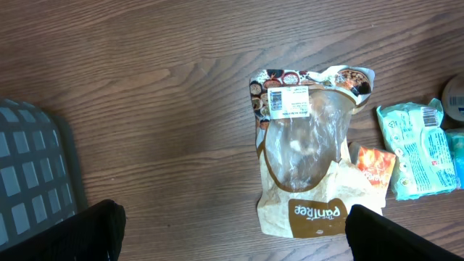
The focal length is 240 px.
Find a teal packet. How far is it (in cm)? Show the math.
Location: (409, 120)
Endpoints: (408, 103), (425, 194)
Span in pixels = sqrt((425 - 408)^2 + (194 - 103)^2) = 93 px
Real span: about 11.6 cm
Depth = focal length * real span / span in pixels = 240 * 11.6 / 93 = 29.9 cm
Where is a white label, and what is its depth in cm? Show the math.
Location: (288, 98)
Endpoints: (269, 104), (308, 100)
Span in pixels = sqrt((308 - 269)^2 + (104 - 100)^2) = 39 px
Real span: about 4.6 cm
Depth = focal length * real span / span in pixels = 240 * 4.6 / 39 = 28.3 cm
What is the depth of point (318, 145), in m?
0.281
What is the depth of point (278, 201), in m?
0.301
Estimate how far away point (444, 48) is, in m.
0.307
